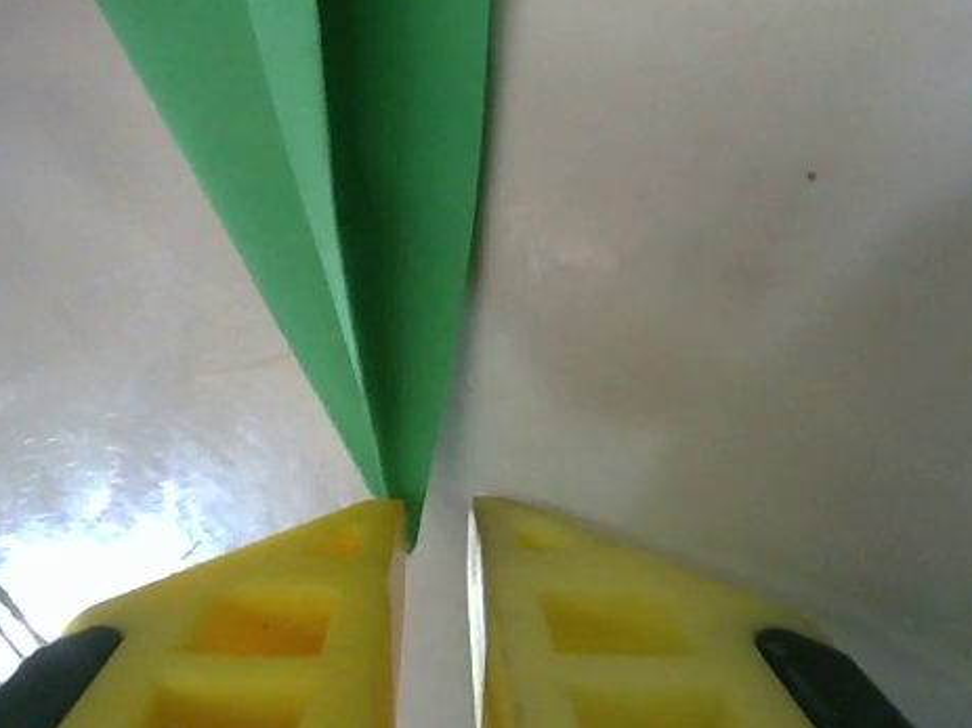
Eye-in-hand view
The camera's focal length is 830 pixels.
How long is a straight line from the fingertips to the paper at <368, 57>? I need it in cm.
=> 5.4
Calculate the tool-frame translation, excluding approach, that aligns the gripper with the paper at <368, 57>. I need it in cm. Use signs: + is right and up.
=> (-0.7, 5.2)
